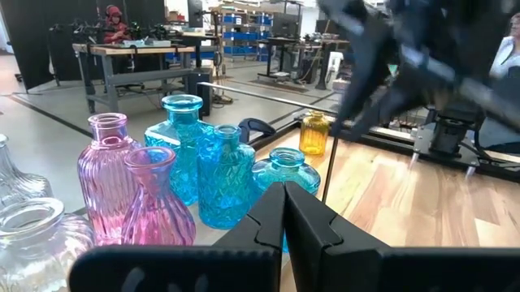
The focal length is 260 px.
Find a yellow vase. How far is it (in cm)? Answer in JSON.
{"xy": [313, 135], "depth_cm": 58.9}
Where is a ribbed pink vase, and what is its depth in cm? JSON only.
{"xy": [109, 183], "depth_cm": 21.2}
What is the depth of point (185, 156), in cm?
28.4
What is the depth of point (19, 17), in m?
3.658
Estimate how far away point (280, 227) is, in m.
0.067
